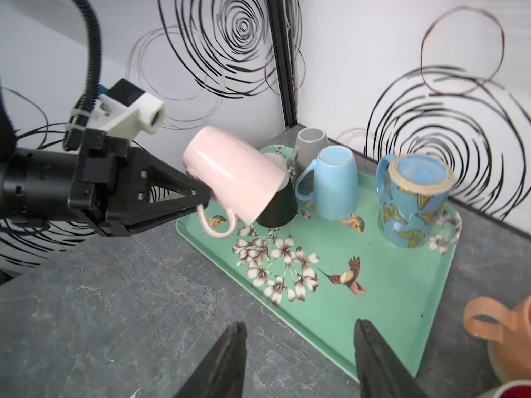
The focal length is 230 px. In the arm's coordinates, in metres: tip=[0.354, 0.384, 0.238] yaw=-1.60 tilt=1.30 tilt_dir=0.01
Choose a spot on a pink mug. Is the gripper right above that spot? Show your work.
Pink mug: at (232, 173)
Spot straight below the gripper: below the image
Error right in the image: about -0.077 m
Error up in the image: about 0.173 m
Image right, in the arm's axes = (cos(yaw), sin(yaw)) = (cos(-1.60), sin(-1.60)) = (-0.029, -1.000)
Image up, in the arm's axes = (-sin(yaw), cos(yaw)) = (1.000, -0.029)
Move = error right * image right + error up * image up = -0.077 * (-0.029, -1.000) + 0.173 * (1.000, -0.029) = (0.175, 0.072) m
New position = tip + move = (0.354, 0.384) + (0.175, 0.072) = (0.529, 0.456) m
Length of the move = sqrt(0.175^2 + 0.072^2) = 0.189 m
Lined up (within 0.02 m)? 0.189 >= 0.02, so no
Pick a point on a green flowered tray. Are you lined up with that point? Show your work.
Green flowered tray: at (389, 280)
Spot straight below the gripper: below the image
Error right in the image: about 0.106 m
Error up in the image: about 0.137 m
Image right, in the arm's axes = (cos(yaw), sin(yaw)) = (cos(-1.60), sin(-1.60)) = (-0.029, -1.000)
Image up, in the arm's axes = (-sin(yaw), cos(yaw)) = (1.000, -0.029)
Move = error right * image right + error up * image up = 0.106 * (-0.029, -1.000) + 0.137 * (1.000, -0.029) = (0.134, -0.110) m
New position = tip + move = (0.354, 0.384) + (0.134, -0.110) = (0.488, 0.274) m
Length of the move = sqrt(0.134^2 + (-0.110)^2) = 0.173 m
Lined up (within 0.02 m)? 0.173 >= 0.02, so no
